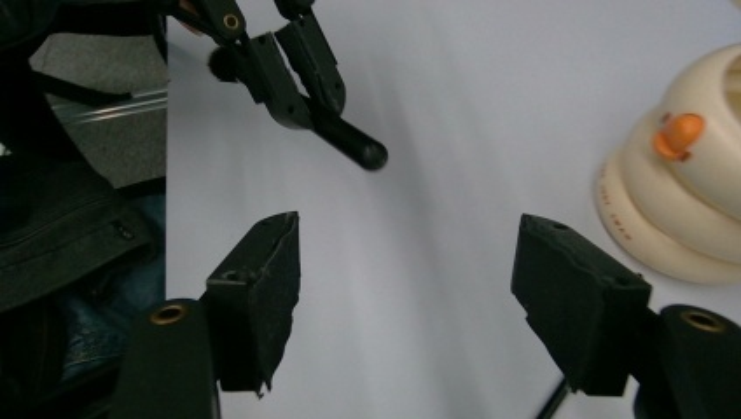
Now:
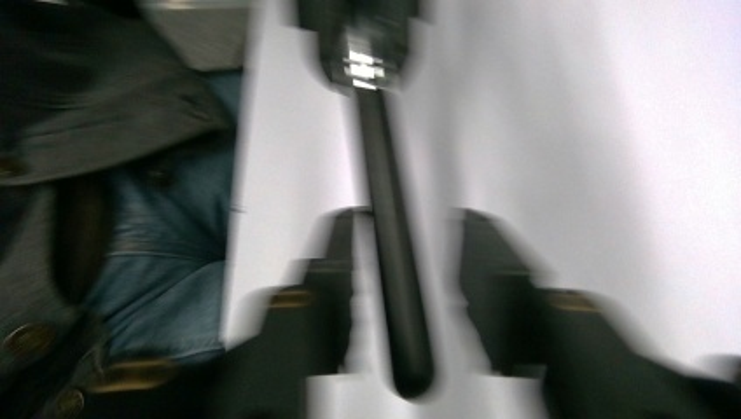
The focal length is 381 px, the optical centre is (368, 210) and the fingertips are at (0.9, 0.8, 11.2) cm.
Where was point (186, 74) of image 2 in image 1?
[112, 201]
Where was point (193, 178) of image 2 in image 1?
[129, 290]
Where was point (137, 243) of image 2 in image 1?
[89, 351]
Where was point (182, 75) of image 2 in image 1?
[108, 203]
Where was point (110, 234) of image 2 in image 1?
[67, 347]
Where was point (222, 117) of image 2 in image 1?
[146, 233]
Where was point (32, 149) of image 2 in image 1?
out of view
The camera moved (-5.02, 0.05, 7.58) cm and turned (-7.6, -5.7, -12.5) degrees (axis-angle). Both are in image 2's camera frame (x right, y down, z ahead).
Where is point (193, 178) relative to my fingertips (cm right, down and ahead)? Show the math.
Same point in image 1: (129, 290)
Lens distortion: small, but the shift is too small to rely on once the turn is undone
Depth ≈ 27.6 cm
Right of the camera = (x - centre x) × depth / focal length = (193 - 368) × 27.6 / 381 = -12.7 cm
Down from the camera = (y - centre y) × depth / focal length = (178 - 210) × 27.6 / 381 = -2.3 cm
From the fingertips = (right, down, depth) - fingertips = (-12.7, -2.3, 27.6) - (0.9, 0.8, 11.2) = (-13.6, -3.1, 16.4) cm
Between the fingers? no
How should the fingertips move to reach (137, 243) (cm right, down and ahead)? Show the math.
Same point in image 1: (89, 351)
Lens distortion: small
With the camera's turn undone = (89, 351) rotated by (7.6, 5.7, 12.5) degrees = (134, 236)
Disparity in y = 236 - 243 = -7 px, too small to triangulate
Depth ≈ 24.2 cm
Right of the camera ≈ -14.9 cm
Down from the camera ≈ 2.1 cm
From the fingertips = (right, down, depth) - fingertips = (-14.9, 2.1, 24.2) - (0.9, 0.8, 11.2) = (-15.8, 1.3, 13.0) cm
Between the fingers? no
